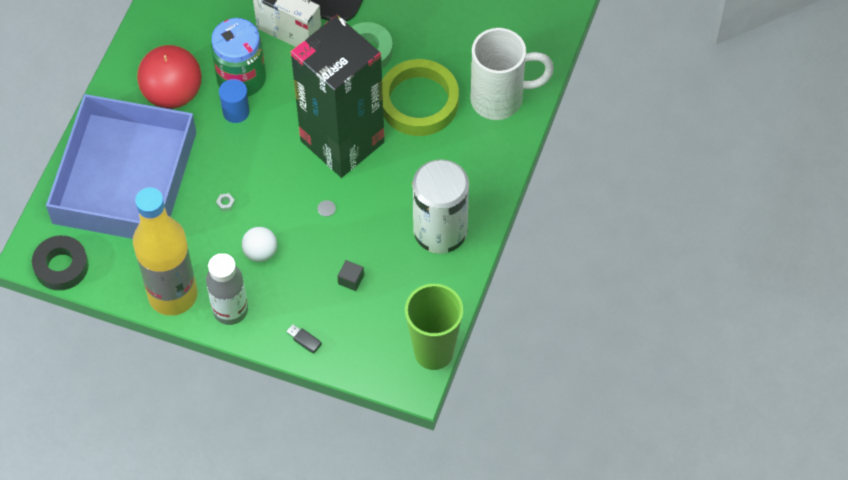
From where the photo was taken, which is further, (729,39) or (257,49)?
(729,39)

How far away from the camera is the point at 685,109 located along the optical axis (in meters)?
3.51

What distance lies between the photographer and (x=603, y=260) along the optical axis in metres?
3.37

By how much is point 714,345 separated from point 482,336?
0.38m

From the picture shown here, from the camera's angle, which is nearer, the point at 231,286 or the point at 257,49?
the point at 231,286

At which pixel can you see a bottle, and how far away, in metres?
(226, 290), 2.328 metres

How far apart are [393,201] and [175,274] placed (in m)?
0.31

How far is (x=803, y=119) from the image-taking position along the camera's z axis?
3.50m

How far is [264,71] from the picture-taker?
8.341 feet

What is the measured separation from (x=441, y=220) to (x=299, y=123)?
24.1 centimetres

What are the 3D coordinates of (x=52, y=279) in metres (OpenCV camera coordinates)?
(-0.446, 0.047, 2.411)

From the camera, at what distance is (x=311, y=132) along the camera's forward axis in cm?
247.0

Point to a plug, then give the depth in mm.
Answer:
(304, 339), 2383 mm

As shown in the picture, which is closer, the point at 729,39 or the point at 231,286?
the point at 231,286

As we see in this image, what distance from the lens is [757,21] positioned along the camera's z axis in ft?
11.73

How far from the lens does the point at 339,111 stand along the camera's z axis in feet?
7.76

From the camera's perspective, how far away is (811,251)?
337.9 centimetres

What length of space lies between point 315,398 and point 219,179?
830 mm

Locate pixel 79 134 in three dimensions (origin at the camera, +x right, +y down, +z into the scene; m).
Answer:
(-0.429, -0.132, 2.505)
